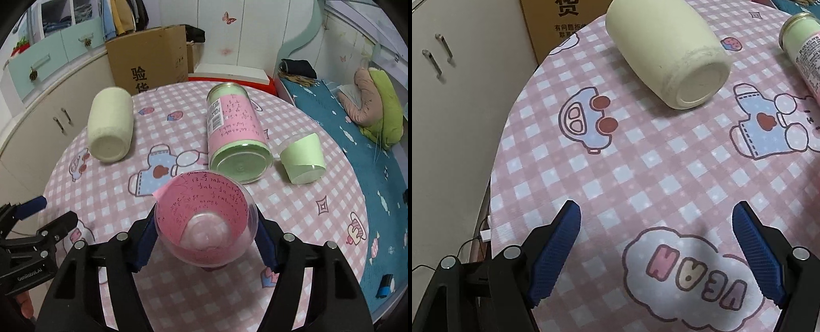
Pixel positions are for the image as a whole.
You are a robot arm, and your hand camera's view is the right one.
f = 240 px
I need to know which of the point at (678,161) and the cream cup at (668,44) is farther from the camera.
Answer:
point at (678,161)
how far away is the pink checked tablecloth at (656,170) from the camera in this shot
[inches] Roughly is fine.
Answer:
7
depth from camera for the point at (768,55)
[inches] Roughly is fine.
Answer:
9
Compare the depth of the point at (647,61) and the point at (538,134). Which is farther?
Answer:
point at (538,134)
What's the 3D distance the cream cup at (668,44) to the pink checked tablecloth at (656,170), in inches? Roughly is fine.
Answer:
4
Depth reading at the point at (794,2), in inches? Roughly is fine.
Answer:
34
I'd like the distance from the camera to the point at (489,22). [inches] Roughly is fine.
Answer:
27
